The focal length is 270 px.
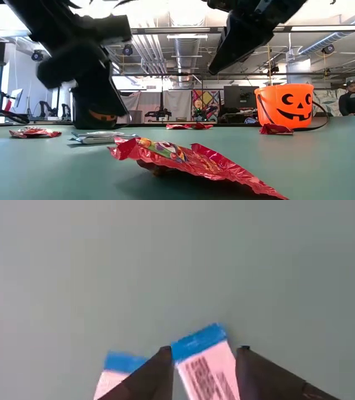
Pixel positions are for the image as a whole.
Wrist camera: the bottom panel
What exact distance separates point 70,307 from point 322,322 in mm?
149

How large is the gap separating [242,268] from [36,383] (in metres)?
0.142

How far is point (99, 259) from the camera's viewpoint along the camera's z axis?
185 millimetres

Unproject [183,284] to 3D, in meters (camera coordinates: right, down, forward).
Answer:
(0.003, -0.009, 0.162)

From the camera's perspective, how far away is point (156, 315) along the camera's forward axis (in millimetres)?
159

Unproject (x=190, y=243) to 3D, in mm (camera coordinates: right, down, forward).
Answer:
(8, -34, 170)

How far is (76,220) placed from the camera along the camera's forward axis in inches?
8.00

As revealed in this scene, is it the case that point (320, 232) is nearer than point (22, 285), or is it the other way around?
point (320, 232)

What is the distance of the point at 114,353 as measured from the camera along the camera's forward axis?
6.22 inches

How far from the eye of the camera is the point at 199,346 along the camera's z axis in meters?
0.142

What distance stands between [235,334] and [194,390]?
0.036 meters

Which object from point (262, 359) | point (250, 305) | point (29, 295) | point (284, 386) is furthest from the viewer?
point (29, 295)

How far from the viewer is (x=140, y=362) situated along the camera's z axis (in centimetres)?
15.2

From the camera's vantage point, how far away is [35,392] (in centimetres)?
16.3

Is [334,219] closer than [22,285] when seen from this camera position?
Yes

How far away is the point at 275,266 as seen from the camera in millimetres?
150

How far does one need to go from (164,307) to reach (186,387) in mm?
48

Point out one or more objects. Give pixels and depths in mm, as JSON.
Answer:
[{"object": "white-and-blue bar", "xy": [212, 389], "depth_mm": 132}]
